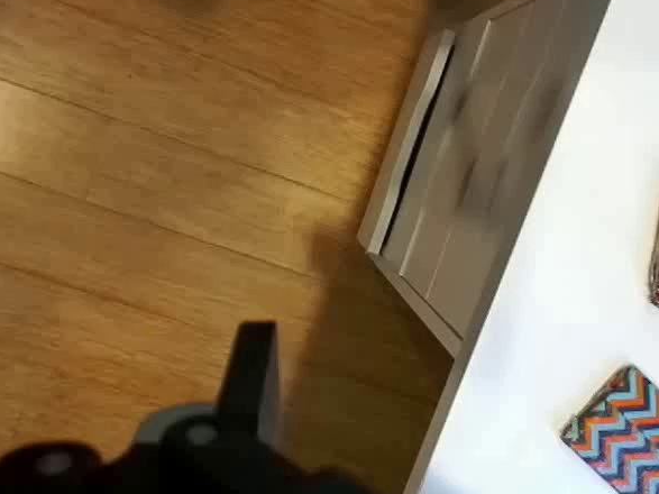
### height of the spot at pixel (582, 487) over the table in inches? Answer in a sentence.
The spot at pixel (582, 487) is 0.0 inches above the table.

